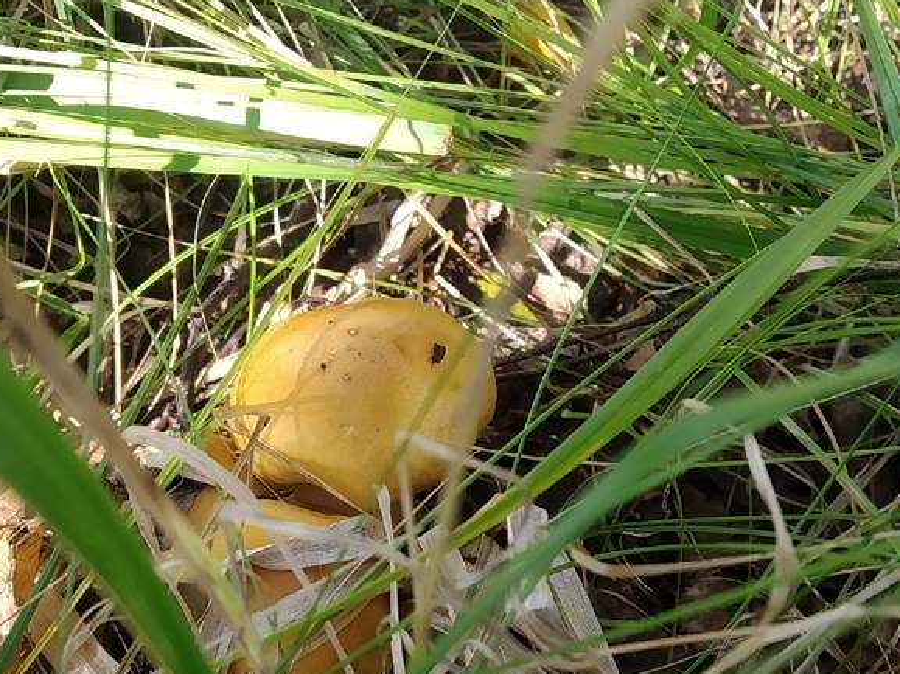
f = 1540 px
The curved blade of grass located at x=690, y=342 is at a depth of 27.8 cm.
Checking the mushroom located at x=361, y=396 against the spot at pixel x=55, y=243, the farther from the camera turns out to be the spot at pixel x=55, y=243.
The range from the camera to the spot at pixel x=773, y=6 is 46.8 cm.
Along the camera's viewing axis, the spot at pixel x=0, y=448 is 19.3 cm out.
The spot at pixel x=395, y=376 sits 33.3 cm from the camera.
